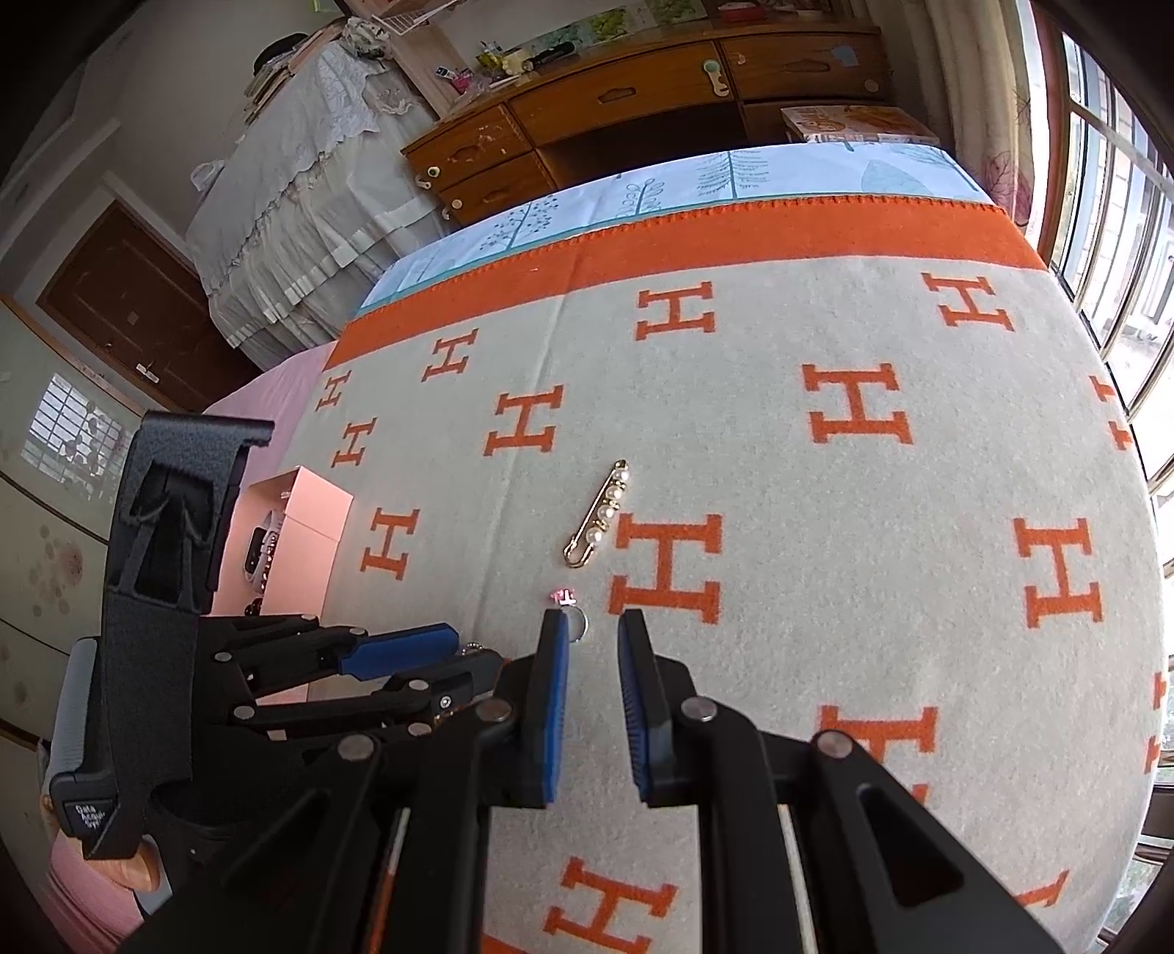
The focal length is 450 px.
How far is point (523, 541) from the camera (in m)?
0.213
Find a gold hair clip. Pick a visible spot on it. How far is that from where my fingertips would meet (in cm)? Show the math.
Where the fingertips would meet: at (592, 629), depth ≈ 12.9 cm
Gold hair clip: at (605, 508), depth ≈ 19.7 cm
Forward = object depth − fingertip depth = 19.7 − 12.9 = 6.8 cm
Right of the fingertips ≈ 0.6 cm
Down from the fingertips ≈ -3.5 cm
Straight-line distance = √(forward² + right² + down²) = √(6.8² + 0.6² + (-3.5)²) = 7.7 cm
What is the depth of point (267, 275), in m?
1.201
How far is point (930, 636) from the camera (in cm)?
12.1
